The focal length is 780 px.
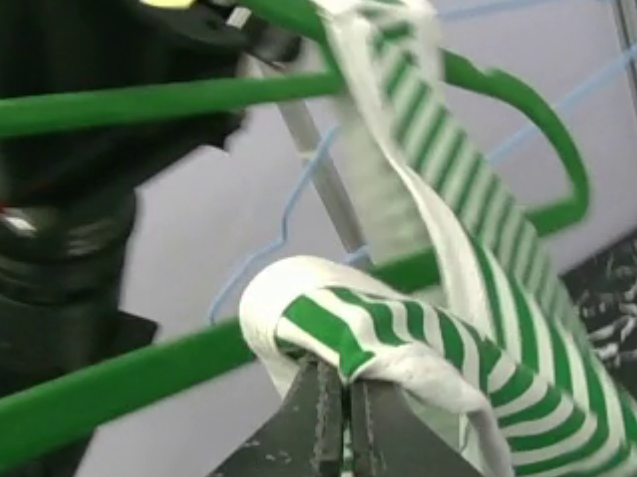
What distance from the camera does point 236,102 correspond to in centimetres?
22.8

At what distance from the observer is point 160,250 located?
0.78m

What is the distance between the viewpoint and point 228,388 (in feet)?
2.82

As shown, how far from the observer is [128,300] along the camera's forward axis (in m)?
0.79

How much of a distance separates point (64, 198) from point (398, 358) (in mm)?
125

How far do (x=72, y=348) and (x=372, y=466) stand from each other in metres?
0.23

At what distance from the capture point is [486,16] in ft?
2.60

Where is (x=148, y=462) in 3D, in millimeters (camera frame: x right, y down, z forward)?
(-188, 249, 871)

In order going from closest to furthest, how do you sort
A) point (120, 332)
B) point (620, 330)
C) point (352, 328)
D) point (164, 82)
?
1. point (352, 328)
2. point (164, 82)
3. point (120, 332)
4. point (620, 330)

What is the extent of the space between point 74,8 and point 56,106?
0.03 metres

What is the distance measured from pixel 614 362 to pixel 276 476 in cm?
76.9

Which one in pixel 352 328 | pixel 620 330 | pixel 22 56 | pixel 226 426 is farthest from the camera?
pixel 226 426

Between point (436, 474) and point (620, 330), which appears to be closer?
point (436, 474)

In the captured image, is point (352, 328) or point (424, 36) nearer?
point (352, 328)

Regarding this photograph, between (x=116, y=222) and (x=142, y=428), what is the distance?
0.65 meters

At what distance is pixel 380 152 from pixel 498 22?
618 millimetres

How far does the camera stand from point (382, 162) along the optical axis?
23.7cm

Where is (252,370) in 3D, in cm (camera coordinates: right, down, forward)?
(-7.2, 14.5, 86.0)

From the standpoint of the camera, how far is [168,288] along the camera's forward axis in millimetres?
798

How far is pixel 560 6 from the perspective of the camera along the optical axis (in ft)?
2.68

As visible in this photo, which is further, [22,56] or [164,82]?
[164,82]

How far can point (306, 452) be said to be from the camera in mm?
92

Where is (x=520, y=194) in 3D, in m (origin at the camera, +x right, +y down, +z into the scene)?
(0.233, -0.050, 0.895)
